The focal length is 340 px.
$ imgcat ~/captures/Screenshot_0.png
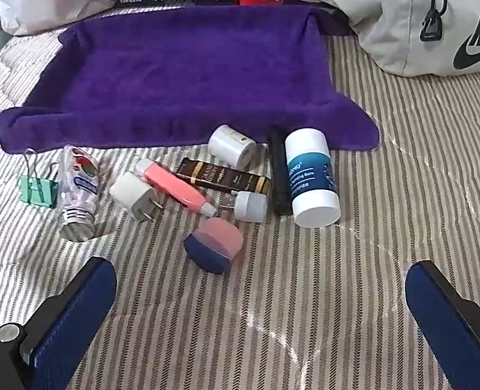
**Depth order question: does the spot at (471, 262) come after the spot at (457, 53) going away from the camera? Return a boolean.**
False

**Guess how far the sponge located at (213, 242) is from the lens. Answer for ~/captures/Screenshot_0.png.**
9.5 inches.

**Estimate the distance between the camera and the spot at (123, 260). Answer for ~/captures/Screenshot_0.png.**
10.0 inches.

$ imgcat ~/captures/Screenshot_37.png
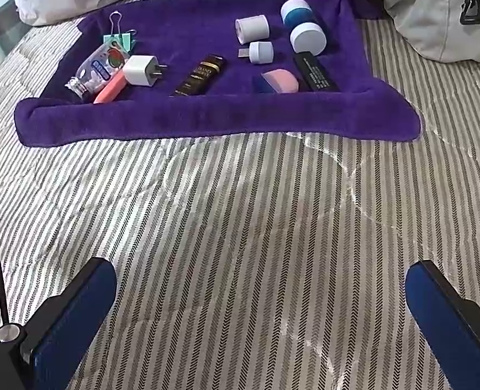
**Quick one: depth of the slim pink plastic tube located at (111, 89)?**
12.4 inches.

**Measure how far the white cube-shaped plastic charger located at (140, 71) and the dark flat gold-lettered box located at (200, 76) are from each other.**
2.4 inches.

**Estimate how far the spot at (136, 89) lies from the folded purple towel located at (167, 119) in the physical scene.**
3.4 inches.

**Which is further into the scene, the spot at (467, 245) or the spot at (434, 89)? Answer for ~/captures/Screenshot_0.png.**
The spot at (434, 89).

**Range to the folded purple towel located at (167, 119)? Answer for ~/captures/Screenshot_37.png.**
11.1 inches.

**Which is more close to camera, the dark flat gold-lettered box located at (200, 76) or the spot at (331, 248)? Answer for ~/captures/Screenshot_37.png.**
The spot at (331, 248).

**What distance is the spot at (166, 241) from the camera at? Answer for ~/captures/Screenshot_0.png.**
10.3 inches.

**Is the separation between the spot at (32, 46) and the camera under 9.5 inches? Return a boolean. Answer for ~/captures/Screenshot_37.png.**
False

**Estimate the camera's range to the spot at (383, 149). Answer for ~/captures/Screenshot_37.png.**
10.4 inches.

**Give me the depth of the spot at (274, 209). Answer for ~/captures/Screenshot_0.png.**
10.4 inches.

